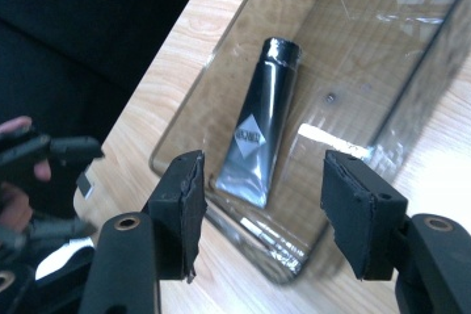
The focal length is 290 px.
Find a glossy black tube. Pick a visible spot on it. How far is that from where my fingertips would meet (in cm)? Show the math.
Where the fingertips would meet: pixel (262, 172), depth: about 11.2 cm
Glossy black tube: pixel (244, 178), depth: about 25.4 cm
Forward = object depth - fingertip depth = 25.4 - 11.2 = 14.2 cm
Right of the fingertips: about -0.4 cm
Down from the fingertips: about 1.3 cm
Distance = sqrt(forward^2 + right^2 + down^2) = sqrt(14.2^2 + (-0.4)^2 + 1.3^2) = 14.3 cm
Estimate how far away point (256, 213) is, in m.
0.254
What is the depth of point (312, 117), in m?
0.250
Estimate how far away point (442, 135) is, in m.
0.192
